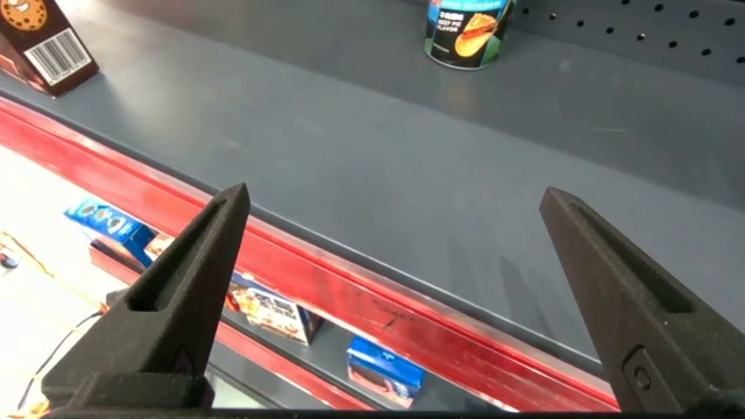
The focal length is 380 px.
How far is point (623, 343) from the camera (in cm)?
8.5
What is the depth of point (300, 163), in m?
0.274
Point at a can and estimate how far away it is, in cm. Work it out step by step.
Position in the image: (467, 22)
Edges: (426, 34), (503, 34)
Size in the image = 503 − 426 = 77 px
Real size ≈ 6.6 cm
Depth = focal length × real size ÷ size in the image = 380 × 6.6 ÷ 77 = 32.6 cm
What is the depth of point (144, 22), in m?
0.376
